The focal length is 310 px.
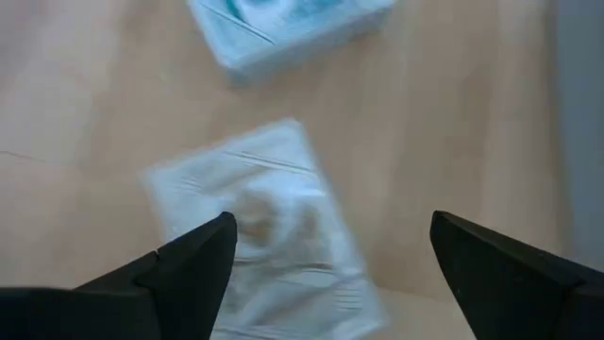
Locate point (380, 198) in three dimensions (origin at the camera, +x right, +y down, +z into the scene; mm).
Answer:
(37, 12, 147)

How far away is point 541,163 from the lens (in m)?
0.159

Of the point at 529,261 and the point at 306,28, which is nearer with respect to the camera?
the point at 529,261

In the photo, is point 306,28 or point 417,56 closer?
point 306,28

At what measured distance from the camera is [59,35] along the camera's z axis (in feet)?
0.493

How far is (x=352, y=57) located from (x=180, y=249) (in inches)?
5.19

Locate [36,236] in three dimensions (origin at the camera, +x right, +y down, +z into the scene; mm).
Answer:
(-115, 27, 130)

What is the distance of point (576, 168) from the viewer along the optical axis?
0.146 meters

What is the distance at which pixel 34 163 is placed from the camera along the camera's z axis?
0.136 meters

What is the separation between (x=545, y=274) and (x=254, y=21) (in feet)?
0.459

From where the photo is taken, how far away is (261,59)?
0.143 m

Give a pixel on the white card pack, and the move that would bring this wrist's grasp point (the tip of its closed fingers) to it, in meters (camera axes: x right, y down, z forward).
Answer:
(274,228), offset (-0.023, 0.004, 0.018)

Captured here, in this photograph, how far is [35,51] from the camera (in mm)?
148

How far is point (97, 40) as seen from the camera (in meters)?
0.152

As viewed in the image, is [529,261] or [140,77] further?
[140,77]

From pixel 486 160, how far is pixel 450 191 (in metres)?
0.027

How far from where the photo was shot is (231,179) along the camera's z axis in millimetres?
128

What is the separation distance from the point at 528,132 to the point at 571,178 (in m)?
0.030
